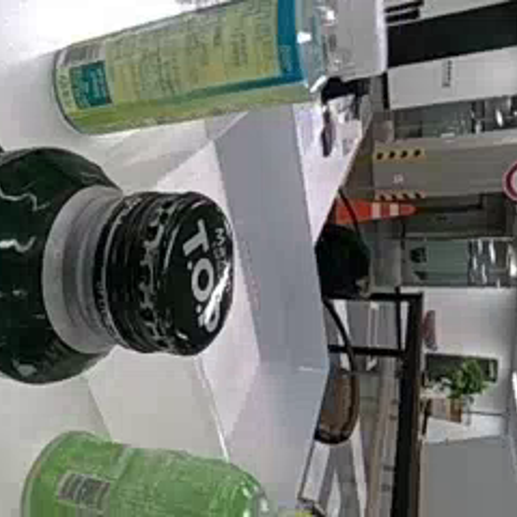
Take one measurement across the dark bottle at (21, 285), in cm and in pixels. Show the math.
Physical span ~ 5.1 cm
Edges: (21, 151), (21, 380)
Apparent span = 380 - 151 = 229 px
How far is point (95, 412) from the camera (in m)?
0.302
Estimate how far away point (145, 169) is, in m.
0.243
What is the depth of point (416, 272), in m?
9.108
